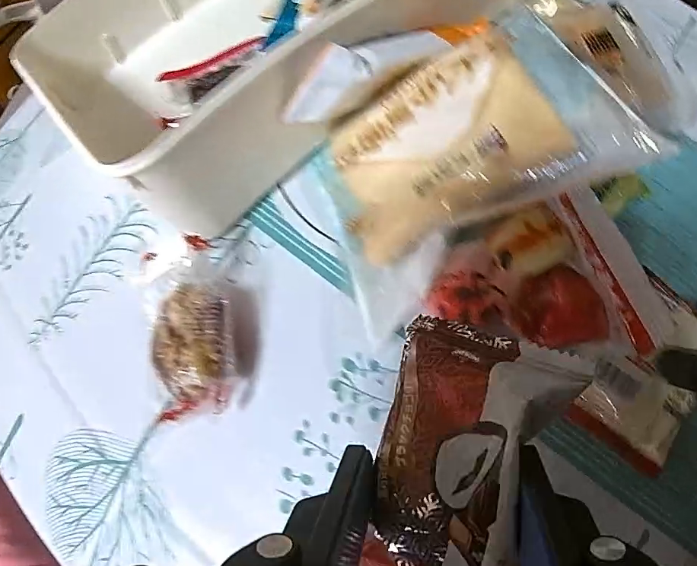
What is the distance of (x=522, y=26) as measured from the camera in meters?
0.213

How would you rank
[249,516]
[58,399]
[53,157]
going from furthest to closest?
[53,157]
[58,399]
[249,516]

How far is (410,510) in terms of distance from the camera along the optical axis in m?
0.098

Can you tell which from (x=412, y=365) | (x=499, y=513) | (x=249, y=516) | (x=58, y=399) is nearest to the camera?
(x=499, y=513)

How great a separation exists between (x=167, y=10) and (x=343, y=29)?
10.29 inches

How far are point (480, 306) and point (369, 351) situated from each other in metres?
0.067

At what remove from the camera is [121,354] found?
0.861 ft

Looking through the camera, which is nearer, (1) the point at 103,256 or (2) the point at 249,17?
(1) the point at 103,256

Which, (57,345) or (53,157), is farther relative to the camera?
(53,157)

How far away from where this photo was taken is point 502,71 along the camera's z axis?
20.7 centimetres

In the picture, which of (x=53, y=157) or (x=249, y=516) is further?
(x=53, y=157)

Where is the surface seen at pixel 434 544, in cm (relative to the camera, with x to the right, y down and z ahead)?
(1.8, 5.8, 9.2)

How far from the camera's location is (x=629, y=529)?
0.614 ft

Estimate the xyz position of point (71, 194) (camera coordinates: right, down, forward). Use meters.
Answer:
(-0.222, -0.075, 0.321)

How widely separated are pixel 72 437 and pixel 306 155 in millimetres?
226

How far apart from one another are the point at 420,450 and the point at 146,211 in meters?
0.266

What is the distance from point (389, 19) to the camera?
0.755ft

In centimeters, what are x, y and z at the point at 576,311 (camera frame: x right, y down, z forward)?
(10.0, 1.1, 18.9)

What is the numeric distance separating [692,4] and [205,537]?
80.0cm

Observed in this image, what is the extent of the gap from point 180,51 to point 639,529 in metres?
0.484

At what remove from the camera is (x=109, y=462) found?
238 mm

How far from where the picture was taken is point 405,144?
22.4cm

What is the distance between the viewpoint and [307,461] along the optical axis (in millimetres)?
225
